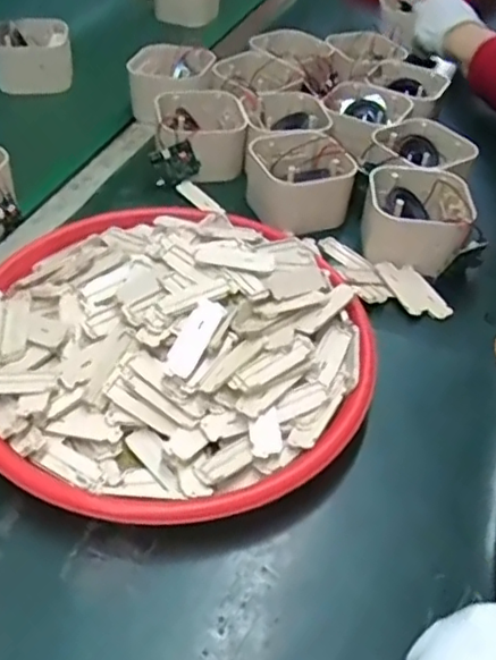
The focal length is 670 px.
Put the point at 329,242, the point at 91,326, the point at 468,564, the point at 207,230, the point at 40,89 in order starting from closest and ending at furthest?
the point at 468,564, the point at 91,326, the point at 207,230, the point at 329,242, the point at 40,89

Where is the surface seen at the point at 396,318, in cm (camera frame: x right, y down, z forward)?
(12.1, -1.0, 54.8)

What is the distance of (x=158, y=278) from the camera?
493mm

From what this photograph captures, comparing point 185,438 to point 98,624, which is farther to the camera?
point 185,438

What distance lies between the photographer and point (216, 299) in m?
0.48

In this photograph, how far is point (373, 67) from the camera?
77.9 centimetres

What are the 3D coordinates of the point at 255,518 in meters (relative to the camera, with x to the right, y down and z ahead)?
(0.005, 0.116, 0.419)

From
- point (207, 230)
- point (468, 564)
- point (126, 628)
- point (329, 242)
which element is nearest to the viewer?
point (126, 628)

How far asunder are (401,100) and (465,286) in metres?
0.26

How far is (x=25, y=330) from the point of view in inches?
18.54

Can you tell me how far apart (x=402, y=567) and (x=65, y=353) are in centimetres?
25.5

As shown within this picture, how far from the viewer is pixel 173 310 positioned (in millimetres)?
468

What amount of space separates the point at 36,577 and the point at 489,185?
63.2 centimetres

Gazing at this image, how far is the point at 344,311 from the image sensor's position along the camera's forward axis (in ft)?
1.64

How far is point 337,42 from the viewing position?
850 mm

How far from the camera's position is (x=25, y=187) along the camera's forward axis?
1381mm

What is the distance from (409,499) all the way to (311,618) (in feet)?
0.34

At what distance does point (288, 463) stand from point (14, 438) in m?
0.17

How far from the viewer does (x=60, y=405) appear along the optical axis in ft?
1.44

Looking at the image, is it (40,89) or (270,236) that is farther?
(40,89)

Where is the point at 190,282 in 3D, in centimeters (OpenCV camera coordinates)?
(-4.2, -3.5, 49.0)

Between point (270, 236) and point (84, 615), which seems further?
point (270, 236)

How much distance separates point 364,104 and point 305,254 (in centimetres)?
27.7
